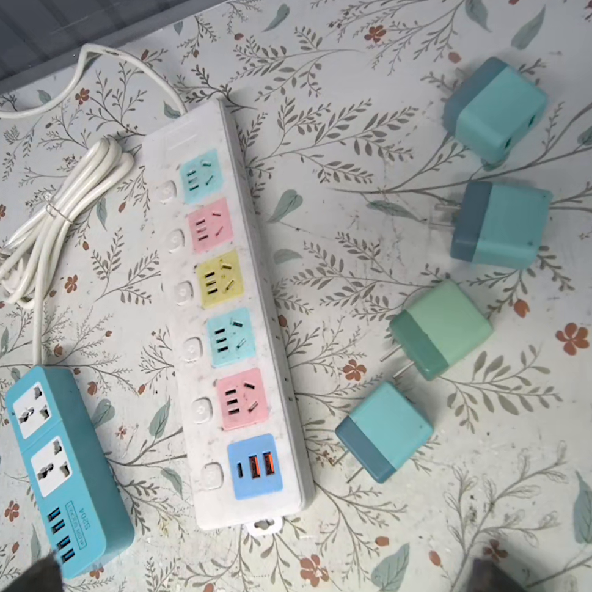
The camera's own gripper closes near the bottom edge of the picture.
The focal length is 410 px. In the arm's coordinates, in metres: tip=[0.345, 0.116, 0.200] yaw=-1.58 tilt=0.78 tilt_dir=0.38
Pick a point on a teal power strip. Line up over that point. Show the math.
Teal power strip: at (76, 492)
Where the gripper would land: (366, 499)
Error right in the picture: about -0.212 m
Error up in the picture: about 0.003 m
Picture right, in the arm's axes = (cos(yaw), sin(yaw)) = (cos(-1.58), sin(-1.58)) = (-0.009, -1.000)
Picture up, in the arm's axes = (-sin(yaw), cos(yaw)) = (1.000, -0.009)
Move = error right * picture right + error up * picture up = -0.212 * (-0.009, -1.000) + 0.003 * (1.000, -0.009) = (0.005, 0.212) m
Target = tip + move = (0.345, 0.116) + (0.005, 0.212) = (0.350, 0.328) m
Length of the move = sqrt(0.005^2 + 0.212^2) = 0.212 m
Lined up already (within 0.02 m)? 0.212 >= 0.02, so no
